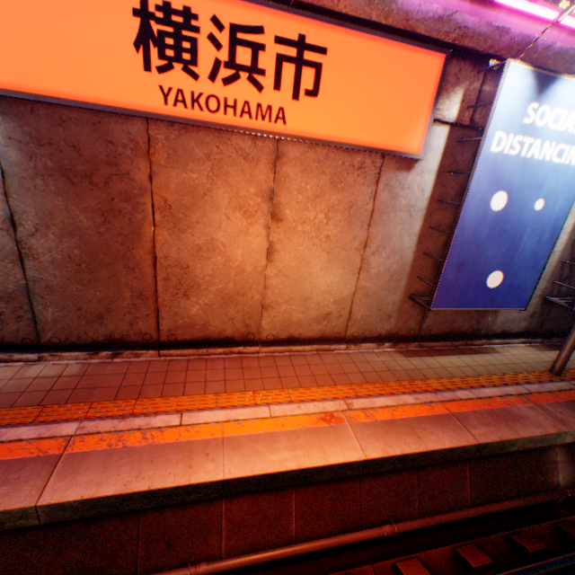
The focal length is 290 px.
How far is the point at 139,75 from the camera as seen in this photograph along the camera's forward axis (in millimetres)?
4000

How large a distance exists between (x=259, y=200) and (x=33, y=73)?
11.1 ft

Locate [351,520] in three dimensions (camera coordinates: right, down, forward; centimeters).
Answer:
(95, 344, 424)

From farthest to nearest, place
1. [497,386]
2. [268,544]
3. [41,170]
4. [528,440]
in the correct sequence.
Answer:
1. [497,386]
2. [528,440]
3. [41,170]
4. [268,544]

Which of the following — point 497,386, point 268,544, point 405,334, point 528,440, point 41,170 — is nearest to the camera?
point 268,544

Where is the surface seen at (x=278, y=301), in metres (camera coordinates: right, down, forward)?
(-0.20, 0.29, 5.98)

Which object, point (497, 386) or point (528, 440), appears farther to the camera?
point (497, 386)

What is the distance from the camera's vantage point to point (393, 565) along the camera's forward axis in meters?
4.00

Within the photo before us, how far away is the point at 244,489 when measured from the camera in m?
3.80

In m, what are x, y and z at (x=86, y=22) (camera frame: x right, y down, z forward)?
(-2.57, -3.39, 3.69)

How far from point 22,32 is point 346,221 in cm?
526

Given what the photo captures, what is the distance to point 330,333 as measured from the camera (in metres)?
6.60

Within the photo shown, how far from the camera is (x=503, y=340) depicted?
7.80m

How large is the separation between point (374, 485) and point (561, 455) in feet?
12.8

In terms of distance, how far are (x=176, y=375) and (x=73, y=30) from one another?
17.1 ft

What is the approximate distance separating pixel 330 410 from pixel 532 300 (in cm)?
666

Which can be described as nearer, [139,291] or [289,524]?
[289,524]

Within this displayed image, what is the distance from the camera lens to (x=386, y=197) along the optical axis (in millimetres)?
5645

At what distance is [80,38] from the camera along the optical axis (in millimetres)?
3725

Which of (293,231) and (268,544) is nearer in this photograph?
(268,544)

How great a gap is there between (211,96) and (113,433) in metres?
5.07

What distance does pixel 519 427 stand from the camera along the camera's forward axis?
199 inches

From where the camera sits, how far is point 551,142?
17.2 feet
